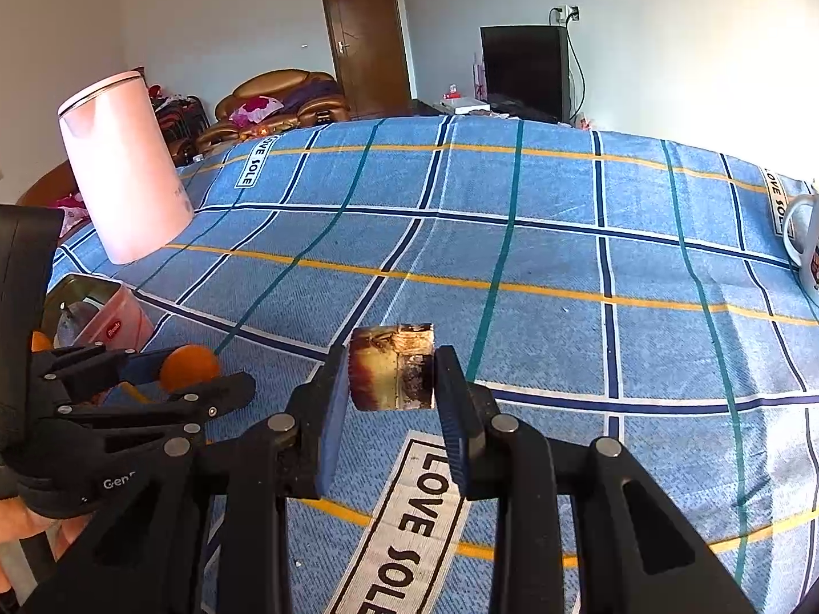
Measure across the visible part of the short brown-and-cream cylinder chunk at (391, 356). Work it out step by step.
Physical size ≈ 3.0 cm
Opposite edges: (390, 325), (393, 409)
Size in the image = √((393 − 390)² + (409 − 325)²) = 84 px
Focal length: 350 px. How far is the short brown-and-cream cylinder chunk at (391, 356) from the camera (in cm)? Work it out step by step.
Distance = focal length × physical size ÷ size in the image = 350 × 3.0 ÷ 84 = 12.5 cm
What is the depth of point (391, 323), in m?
0.207
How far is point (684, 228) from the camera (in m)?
0.220
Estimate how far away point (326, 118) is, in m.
3.021
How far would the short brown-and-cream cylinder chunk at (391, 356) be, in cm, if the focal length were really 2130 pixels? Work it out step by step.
Distance = focal length × physical size ÷ size in the image = 2130 × 3.0 ÷ 84 = 76.1 cm
